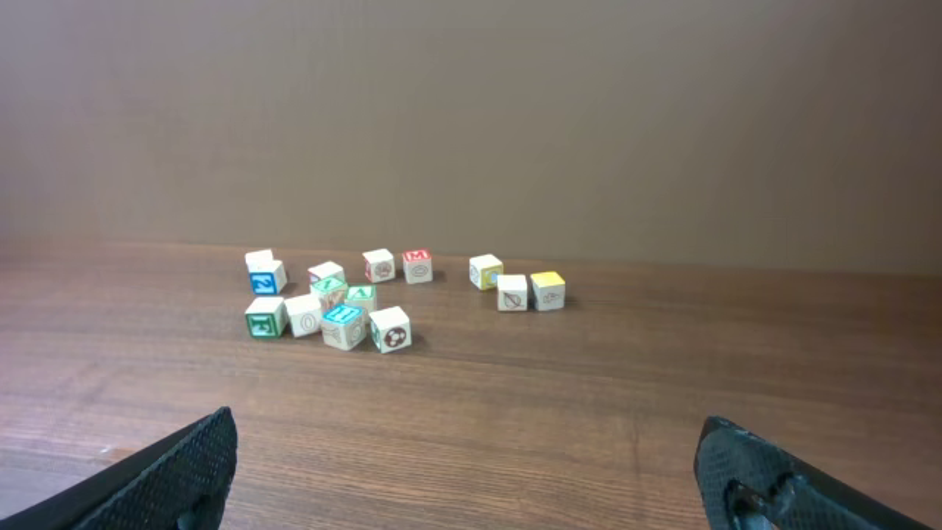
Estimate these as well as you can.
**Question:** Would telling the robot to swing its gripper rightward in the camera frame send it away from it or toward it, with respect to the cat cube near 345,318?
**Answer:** away from it

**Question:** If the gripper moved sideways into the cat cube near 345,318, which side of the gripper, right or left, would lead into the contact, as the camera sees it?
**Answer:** left

